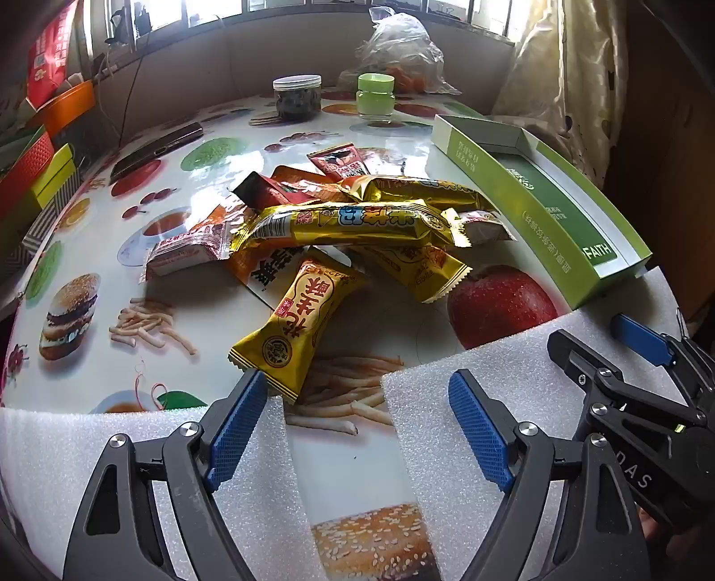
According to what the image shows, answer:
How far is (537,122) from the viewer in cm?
47.9

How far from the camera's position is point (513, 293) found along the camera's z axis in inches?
6.19

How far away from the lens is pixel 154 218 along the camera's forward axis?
0.20 m

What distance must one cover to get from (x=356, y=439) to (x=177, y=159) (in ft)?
1.21

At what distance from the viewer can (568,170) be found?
227 millimetres

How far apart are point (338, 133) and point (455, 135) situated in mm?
137

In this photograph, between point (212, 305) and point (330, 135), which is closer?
point (212, 305)

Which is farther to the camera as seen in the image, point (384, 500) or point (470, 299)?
point (470, 299)

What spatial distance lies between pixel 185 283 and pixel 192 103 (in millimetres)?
566

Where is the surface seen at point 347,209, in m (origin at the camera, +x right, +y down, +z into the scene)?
(-0.004, -0.046, 0.136)

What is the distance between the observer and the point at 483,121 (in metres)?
0.26

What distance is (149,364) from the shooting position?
0.12 meters

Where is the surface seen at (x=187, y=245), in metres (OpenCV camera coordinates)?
(-0.104, -0.034, 0.145)

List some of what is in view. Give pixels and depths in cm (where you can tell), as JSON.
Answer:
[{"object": "dark jar", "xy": [297, 96], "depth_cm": 30.1}, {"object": "yellow packet", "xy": [293, 331], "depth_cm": 12.1}, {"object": "phone", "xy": [157, 150], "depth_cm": 27.8}, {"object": "green-lidded jar", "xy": [376, 96], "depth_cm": 29.5}, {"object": "plastic bag", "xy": [398, 49]}]

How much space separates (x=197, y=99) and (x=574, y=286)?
2.375 ft

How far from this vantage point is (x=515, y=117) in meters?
0.51

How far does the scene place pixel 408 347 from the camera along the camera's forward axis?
0.14 m

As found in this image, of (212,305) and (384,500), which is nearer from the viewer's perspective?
(384,500)
